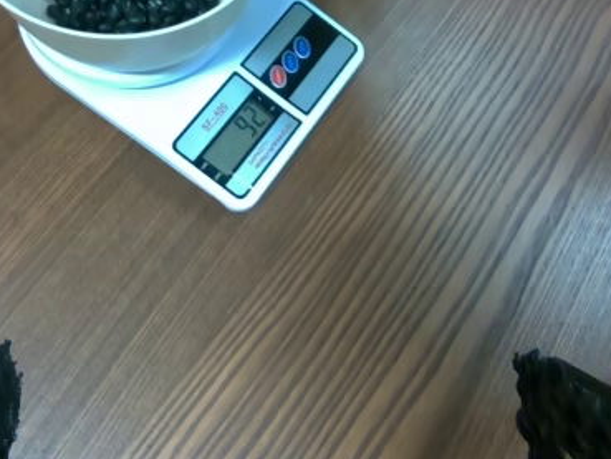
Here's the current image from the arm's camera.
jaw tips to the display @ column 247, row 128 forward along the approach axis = 25.2 centimetres
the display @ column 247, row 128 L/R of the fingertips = left
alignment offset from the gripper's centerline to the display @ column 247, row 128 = left: 2.1 centimetres; down: 4.3 centimetres
